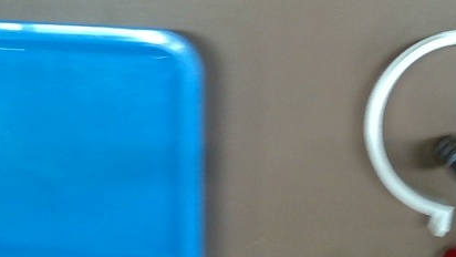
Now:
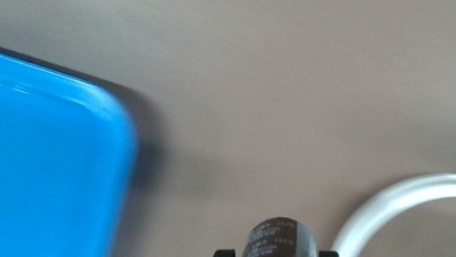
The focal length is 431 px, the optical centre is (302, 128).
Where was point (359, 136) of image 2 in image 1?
[365, 21]
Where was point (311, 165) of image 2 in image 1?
[334, 52]
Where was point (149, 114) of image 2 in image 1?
[204, 44]
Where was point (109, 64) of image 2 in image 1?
[164, 14]
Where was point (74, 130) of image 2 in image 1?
[152, 71]
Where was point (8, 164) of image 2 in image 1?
[109, 110]
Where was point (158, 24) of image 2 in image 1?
out of view
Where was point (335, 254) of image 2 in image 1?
on the gripper
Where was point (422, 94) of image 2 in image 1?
out of view
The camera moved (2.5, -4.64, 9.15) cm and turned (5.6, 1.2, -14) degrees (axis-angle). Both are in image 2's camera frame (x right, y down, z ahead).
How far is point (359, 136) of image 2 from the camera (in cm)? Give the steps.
In image 1: (365, 21)
Lens distortion: small
Without the rotation = (365, 21) rotated by (-5.6, -1.2, 14) degrees = (373, 81)
Disparity in y = 81 − 136 = -55 px
Pixels from centre = 81 − 128 = -47 px
Depth = (focal length × move down − pixels from centre × move ahead) ÷ disparity = (431 × (-4.64) − (-47) × 9.15) ÷ (-55) = (-1999.84 − (-430.05)) ÷ (-55) = -1569.79 ÷ (-55) = 28.5 cm
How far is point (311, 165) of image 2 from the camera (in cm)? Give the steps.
In image 1: (334, 52)
Lens distortion: small
Without the rotation = (334, 52) rotated by (-5.6, -1.2, 14) degrees = (337, 103)
Disparity in y = 103 − 165 = -62 px
Pixels from centre = 103 − 128 = -25 px
Depth = (focal length × move down − pixels from centre × move ahead) ÷ disparity = (431 × (-4.64) − (-25) × 9.15) ÷ (-62) = (-1999.84 − (-228.75)) ÷ (-62) = -1771.09 ÷ (-62) = 28.6 cm
